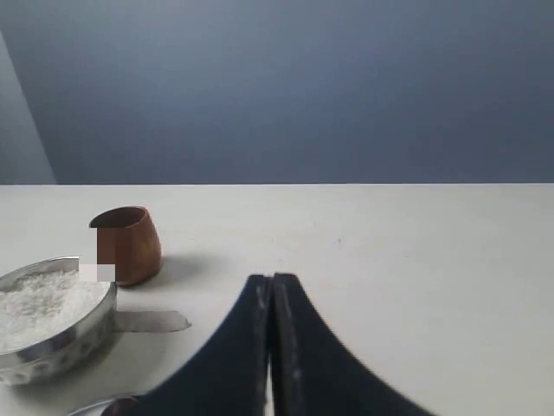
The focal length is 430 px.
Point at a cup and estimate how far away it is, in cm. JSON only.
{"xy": [127, 242], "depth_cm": 47.5}
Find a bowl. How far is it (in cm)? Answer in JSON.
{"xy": [33, 363], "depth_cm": 34.1}
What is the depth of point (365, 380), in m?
0.07
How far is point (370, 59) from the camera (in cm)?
83.6
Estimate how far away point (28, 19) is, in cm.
98.1
